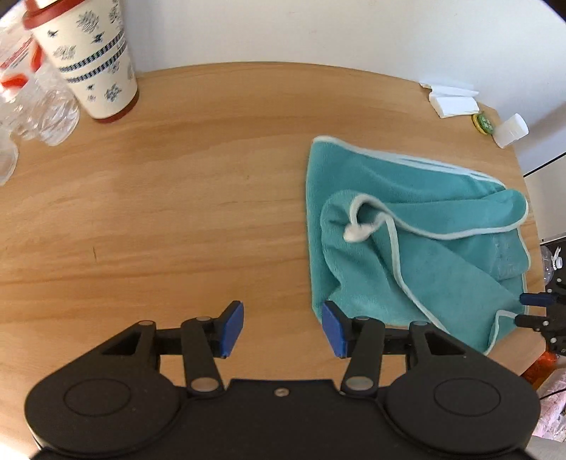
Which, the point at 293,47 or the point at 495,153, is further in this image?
the point at 495,153

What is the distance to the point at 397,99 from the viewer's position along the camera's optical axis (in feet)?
1.02

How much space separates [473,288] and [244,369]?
0.900ft

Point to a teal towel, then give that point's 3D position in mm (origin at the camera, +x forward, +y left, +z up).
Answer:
(407, 198), at (275, -136, 50)

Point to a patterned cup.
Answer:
[88, 60]

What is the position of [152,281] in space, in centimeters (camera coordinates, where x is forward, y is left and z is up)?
(22.1, 12.2, -3.5)

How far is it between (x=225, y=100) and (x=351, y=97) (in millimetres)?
156

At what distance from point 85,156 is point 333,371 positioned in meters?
0.35

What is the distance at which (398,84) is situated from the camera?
12.49 inches

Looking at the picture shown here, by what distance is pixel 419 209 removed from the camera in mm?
264

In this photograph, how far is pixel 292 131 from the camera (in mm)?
269

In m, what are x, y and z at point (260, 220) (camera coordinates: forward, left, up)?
(0.247, 0.023, 0.021)

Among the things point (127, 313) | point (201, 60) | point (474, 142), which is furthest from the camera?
point (474, 142)

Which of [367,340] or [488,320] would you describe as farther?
[488,320]

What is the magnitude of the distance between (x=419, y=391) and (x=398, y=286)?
0.20 meters

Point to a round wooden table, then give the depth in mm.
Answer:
(177,177), 240 mm

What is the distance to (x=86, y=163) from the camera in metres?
0.22

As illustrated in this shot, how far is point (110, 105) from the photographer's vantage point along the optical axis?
8.26 inches

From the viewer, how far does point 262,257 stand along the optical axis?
24.2cm

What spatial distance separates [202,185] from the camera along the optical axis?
243mm

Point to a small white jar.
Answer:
(511,129)
